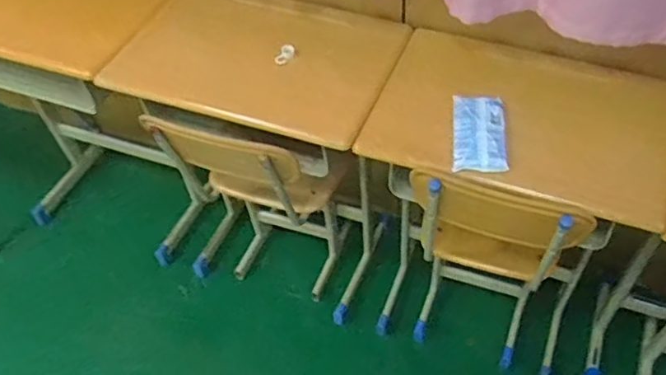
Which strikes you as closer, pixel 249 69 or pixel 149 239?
pixel 249 69

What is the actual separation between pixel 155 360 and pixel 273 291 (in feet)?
1.358

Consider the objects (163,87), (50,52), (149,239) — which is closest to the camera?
(163,87)

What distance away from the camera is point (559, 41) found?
4.098ft

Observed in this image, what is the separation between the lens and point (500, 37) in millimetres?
1303

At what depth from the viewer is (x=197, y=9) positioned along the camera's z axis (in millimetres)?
1517

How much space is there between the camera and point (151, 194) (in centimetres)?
216.0

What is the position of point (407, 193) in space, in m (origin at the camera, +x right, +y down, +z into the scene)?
(0.163, 0.014, 1.274)

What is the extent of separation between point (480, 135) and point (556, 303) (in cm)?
76.8

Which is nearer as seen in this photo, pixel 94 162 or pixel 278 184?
pixel 278 184

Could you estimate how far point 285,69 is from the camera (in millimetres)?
1512

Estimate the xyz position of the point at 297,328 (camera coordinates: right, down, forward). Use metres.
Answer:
(-0.108, 0.444, 1.833)

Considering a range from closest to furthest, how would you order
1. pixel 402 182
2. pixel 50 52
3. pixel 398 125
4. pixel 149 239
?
pixel 402 182
pixel 398 125
pixel 50 52
pixel 149 239

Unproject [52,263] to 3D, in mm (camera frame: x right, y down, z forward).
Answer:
(-939, 262, 2061)

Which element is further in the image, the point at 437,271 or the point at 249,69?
the point at 437,271

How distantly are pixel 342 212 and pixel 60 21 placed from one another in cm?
94.8

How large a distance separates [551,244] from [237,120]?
0.730m

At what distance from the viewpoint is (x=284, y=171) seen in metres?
1.282

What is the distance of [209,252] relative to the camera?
1981 millimetres

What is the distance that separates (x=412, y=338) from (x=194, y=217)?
0.823 metres

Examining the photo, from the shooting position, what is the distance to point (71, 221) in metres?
2.161

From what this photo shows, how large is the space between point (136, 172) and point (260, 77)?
884mm

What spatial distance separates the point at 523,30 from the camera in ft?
4.127
